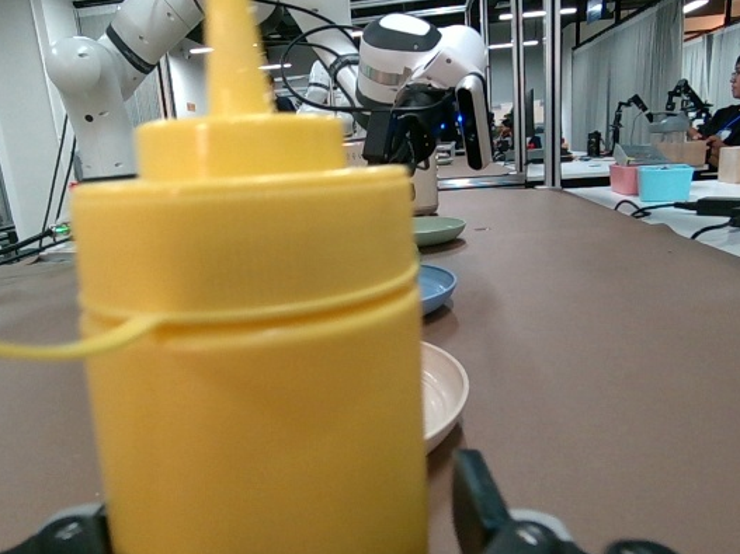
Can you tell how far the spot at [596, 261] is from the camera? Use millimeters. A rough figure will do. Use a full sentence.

The camera is separated from the spot at [596, 261] by 704 millimetres.

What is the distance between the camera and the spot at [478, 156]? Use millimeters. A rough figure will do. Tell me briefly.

The spot at [478, 156] is at a depth of 650 millimetres.

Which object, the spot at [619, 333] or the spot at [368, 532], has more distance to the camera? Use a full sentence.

Measured from the camera, the farther of the spot at [619, 333] and the spot at [368, 532] is the spot at [619, 333].

